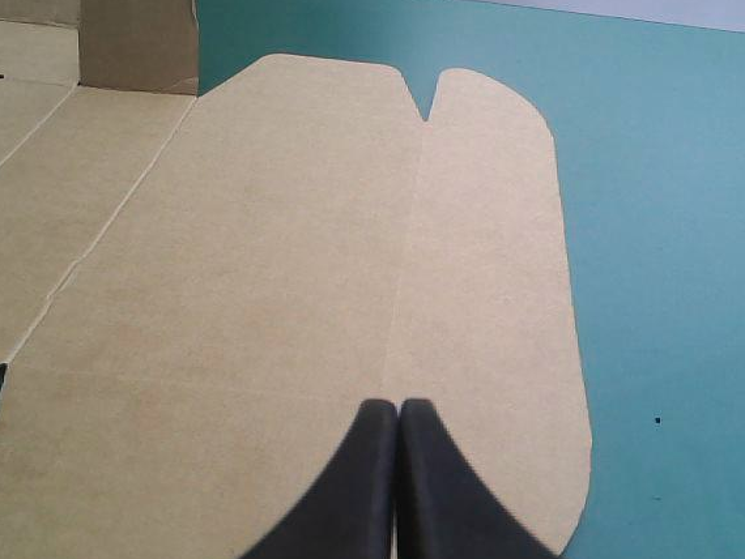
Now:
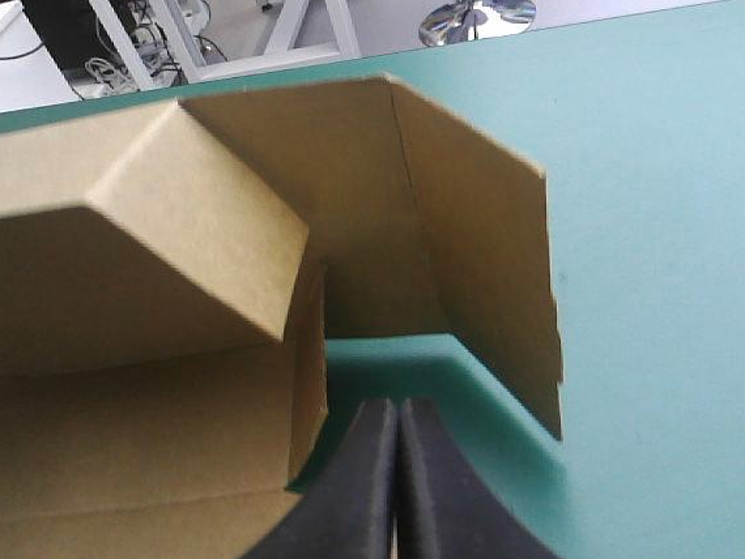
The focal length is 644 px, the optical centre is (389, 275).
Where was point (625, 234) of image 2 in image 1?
[552, 172]
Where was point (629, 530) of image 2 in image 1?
[508, 393]
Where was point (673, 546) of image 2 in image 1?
[546, 411]
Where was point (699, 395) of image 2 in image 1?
[593, 302]
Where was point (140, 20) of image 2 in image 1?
out of view
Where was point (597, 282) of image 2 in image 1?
[520, 202]
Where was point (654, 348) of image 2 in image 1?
[560, 260]
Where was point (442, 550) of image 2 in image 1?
on the gripper
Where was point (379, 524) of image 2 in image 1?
on the gripper
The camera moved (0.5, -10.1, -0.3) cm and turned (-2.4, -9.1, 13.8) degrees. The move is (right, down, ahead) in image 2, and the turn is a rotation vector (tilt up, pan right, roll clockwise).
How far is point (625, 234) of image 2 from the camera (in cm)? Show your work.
Match in image 1: (552, 172)
Lens distortion: small
Without the rotation = (552, 172) rotated by (2.4, 9.1, -13.8) degrees = (632, 87)
Parallax in y = 87 - 234 = -147 px
Pixels from centre = 87 - 275 = -188 px
Depth = (focal length × move down - pixels from centre × move ahead) / parallax = (644 × (-10.1) - (-188) × (-0.3)) / (-147) = (-6504.4 - 56.4) / (-147) = -6560.8 / (-147) = 44.6 cm
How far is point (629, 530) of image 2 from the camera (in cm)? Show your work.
Match in image 1: (508, 393)
Lens distortion: small
Without the rotation = (508, 393) rotated by (2.4, 9.1, -13.8) degrees = (639, 325)
Parallax in y = 325 - 530 = -205 px
Pixels from centre = 325 - 275 = 50 px
Depth = (focal length × move down - pixels from centre × move ahead) / parallax = (644 × (-10.1) - 50 × (-0.3)) / (-205) = (-6504.4 - (-15)) / (-205) = -6489.4 / (-205) = 31.7 cm
